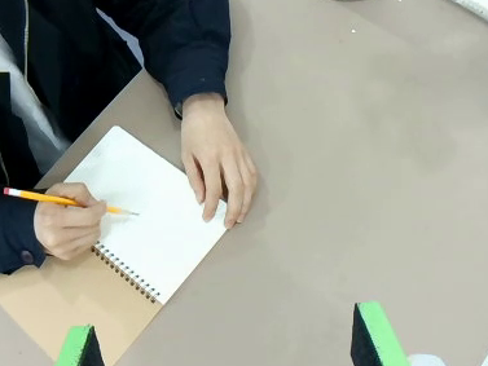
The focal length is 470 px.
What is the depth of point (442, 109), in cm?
56.4
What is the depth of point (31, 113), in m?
0.630
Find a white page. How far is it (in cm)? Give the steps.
Position in the image: (162, 243)
Edge pixels: (109, 248), (178, 169)
Size in pixels = √((178 − 109)² + (248 − 169)²) = 105 px
Real size ≈ 13.1 cm
Depth = focal length × real size / size in pixels = 470 × 13.1 / 105 = 58.6 cm
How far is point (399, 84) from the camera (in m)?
0.586
